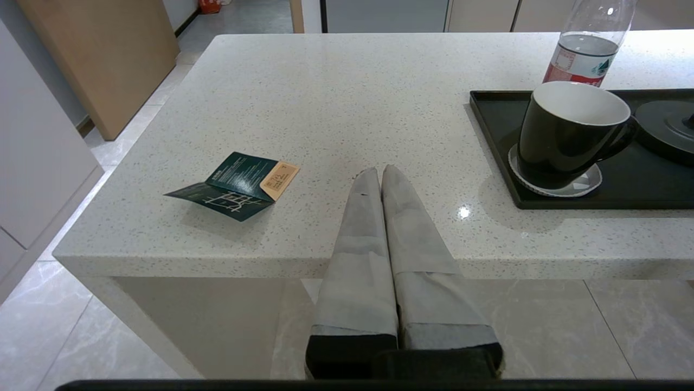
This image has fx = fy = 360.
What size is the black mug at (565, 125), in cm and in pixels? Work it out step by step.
Real size ≈ 10.1 cm
Edge pixels: (540, 86), (591, 165)
Size in the image = sqrt((591 - 540)^2 + (165 - 86)^2) = 94 px
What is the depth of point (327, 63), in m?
0.675
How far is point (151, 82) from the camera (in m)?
2.409
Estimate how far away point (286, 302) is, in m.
1.264
